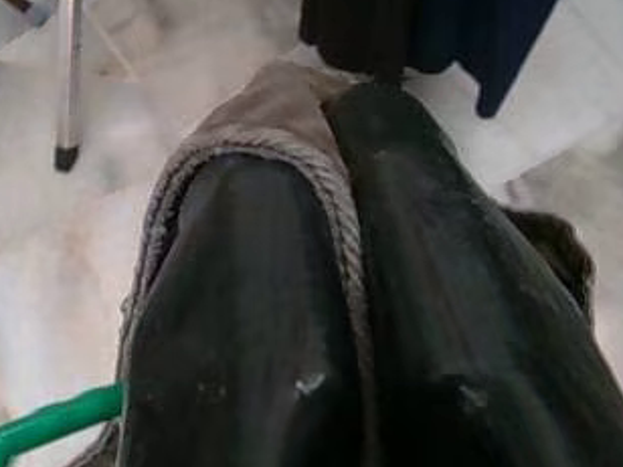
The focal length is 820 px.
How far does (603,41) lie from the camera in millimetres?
1072

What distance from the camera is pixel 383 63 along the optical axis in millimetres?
848

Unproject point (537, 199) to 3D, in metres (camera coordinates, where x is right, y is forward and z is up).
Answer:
(0.255, 0.961, 0.041)

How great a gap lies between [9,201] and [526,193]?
62.1 cm

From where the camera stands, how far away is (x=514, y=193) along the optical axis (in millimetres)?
965

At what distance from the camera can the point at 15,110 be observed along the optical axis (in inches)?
41.29

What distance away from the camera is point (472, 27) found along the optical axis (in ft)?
2.66

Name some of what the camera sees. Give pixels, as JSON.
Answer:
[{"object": "cloth", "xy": [270, 130]}]

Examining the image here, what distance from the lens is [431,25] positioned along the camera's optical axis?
80.9cm

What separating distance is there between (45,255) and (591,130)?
66.8 cm

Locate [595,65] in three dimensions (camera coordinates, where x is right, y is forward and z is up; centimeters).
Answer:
(35.6, 105.2, 21.3)

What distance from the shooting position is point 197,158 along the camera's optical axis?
0.07 meters

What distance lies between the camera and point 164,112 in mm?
1040
